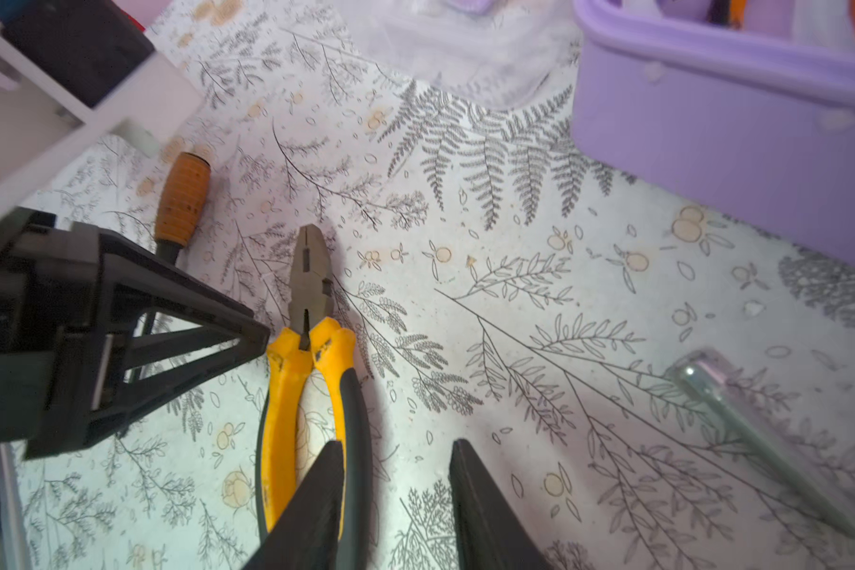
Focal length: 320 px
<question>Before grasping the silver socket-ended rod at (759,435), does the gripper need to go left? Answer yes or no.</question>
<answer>No</answer>
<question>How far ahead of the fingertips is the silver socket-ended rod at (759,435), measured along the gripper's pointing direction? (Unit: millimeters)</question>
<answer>Looks like 14mm.</answer>
